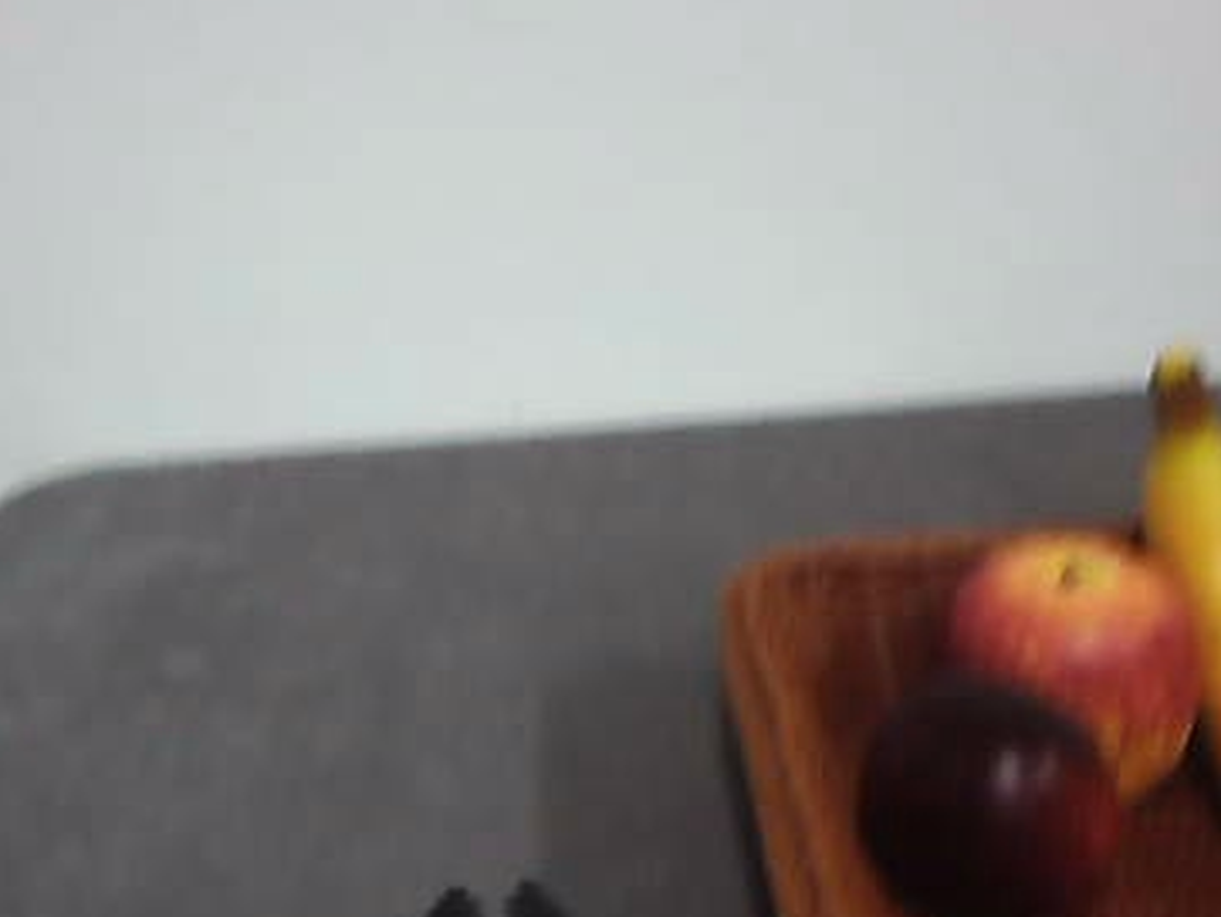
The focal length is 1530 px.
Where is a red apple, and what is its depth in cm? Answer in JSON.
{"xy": [1067, 614], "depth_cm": 41.3}
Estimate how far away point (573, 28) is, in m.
0.688
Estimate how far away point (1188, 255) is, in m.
0.728
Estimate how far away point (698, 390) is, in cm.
76.0
